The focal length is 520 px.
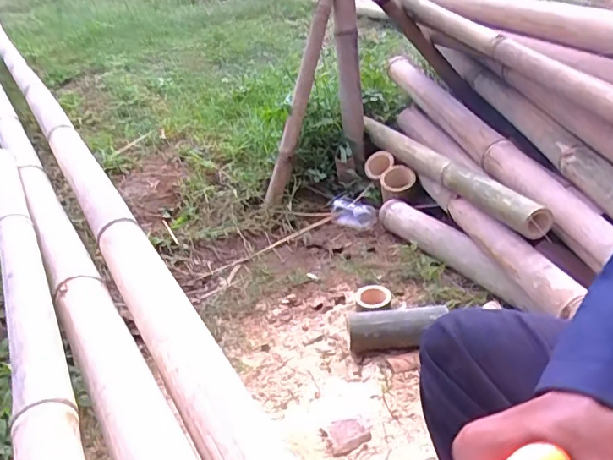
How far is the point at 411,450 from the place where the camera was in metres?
0.678

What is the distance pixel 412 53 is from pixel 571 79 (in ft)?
3.463

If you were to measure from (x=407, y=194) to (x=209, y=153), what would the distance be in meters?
0.547

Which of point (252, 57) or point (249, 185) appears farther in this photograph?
point (252, 57)

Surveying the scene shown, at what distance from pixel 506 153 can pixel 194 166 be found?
2.492 feet

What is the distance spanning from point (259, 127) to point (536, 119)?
68.2 centimetres

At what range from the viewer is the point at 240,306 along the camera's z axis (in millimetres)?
995

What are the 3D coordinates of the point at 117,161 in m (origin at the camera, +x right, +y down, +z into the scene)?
(-0.522, -0.188, 1.433)

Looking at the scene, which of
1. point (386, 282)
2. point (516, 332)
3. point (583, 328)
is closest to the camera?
point (583, 328)

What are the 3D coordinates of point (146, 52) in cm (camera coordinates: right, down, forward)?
(-67.1, -74.4, 218.6)

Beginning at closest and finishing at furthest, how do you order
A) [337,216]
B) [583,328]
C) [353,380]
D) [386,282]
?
[583,328], [353,380], [386,282], [337,216]

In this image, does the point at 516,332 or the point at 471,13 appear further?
the point at 471,13

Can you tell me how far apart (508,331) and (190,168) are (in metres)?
1.012

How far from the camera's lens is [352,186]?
4.178 feet

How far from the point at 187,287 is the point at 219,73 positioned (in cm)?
99.4

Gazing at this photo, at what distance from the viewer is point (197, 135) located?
143.3cm

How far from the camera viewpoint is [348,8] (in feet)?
3.738

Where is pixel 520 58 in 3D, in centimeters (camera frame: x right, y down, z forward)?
(38.9, -31.1, 94.4)

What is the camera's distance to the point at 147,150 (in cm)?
146.6

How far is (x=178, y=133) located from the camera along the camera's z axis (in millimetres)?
1496

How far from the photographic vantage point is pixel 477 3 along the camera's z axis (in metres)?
1.081

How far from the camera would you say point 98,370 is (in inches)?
21.94

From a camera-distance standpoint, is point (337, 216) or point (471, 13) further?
point (337, 216)
